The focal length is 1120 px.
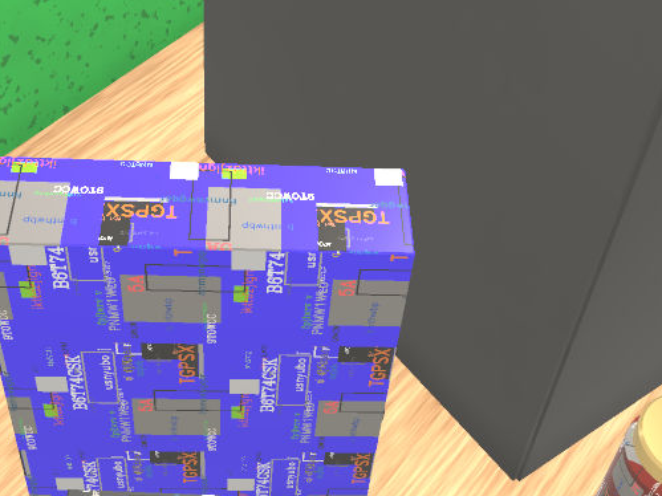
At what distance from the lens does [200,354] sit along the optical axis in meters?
0.530

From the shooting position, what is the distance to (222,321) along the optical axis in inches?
20.18

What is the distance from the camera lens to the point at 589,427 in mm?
771

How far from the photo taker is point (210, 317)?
51.0 centimetres

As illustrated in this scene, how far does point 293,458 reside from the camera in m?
0.600

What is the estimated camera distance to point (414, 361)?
2.604ft

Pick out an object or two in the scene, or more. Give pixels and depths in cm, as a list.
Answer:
- box (195,333): 51.8 cm

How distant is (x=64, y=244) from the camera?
472mm

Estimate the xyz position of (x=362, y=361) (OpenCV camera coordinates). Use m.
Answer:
(0.015, 0.055, 0.539)

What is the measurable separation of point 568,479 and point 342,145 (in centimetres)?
27.2

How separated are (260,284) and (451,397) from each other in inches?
12.27

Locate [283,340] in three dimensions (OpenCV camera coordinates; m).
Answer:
(-0.022, 0.043, 0.524)

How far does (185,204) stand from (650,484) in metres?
0.324

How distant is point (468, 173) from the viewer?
25.53 inches
